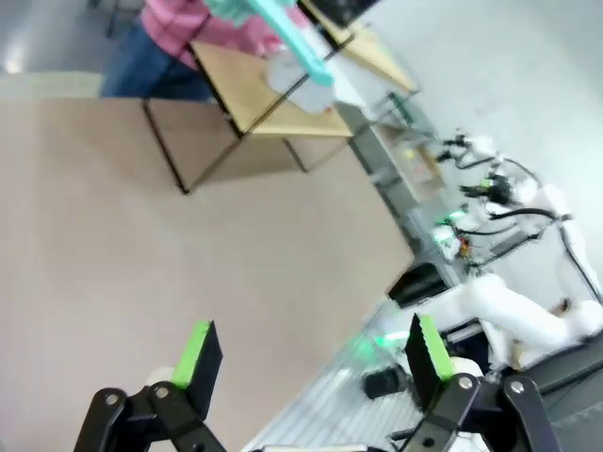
Operator: Need to know the nearer one: the point at x=213, y=247 or the point at x=576, y=78.
Robot: That's the point at x=213, y=247.
Operator: The point at x=148, y=278 is how far from the camera? [centimeters]
Robot: 43.2 cm or so.
Operator: How far off is the point at x=143, y=366 from whoever took this picture? [centimeters]
Robot: I'd estimate 36.6 cm.
Operator: What depth does the camera see the point at x=215, y=314 at? [centimeters]
Robot: Maybe 48.9 cm.
